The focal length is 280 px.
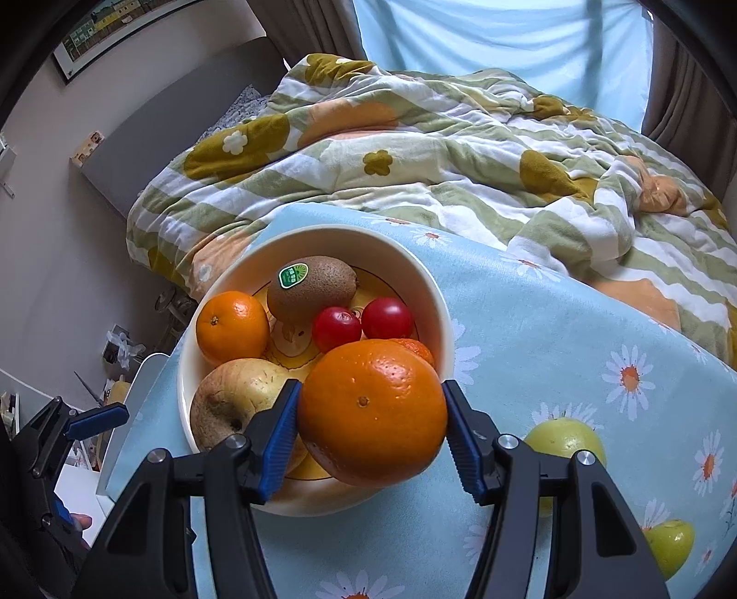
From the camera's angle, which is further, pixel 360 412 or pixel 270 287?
pixel 270 287

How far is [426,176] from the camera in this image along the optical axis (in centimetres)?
51.6

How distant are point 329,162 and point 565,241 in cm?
50.3

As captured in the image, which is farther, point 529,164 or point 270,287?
point 529,164

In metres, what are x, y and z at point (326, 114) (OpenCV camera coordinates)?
(-0.109, -0.516, 0.587)

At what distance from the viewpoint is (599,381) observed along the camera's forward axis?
0.464 feet

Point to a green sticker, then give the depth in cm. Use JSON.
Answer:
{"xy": [293, 276], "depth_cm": 18.1}

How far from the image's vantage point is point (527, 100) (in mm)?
581

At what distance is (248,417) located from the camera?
121 mm

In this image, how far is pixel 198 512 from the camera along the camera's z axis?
16.0cm

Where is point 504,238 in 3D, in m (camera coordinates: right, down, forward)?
(0.218, -0.124, 0.408)

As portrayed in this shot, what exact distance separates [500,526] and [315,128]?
79.1 centimetres

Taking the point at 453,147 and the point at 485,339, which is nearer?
the point at 485,339

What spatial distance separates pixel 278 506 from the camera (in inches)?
4.88

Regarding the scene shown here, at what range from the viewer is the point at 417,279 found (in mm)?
171

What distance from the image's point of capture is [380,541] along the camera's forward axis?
0.133 m

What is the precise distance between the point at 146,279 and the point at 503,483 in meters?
1.330

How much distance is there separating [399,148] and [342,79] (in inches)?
15.38
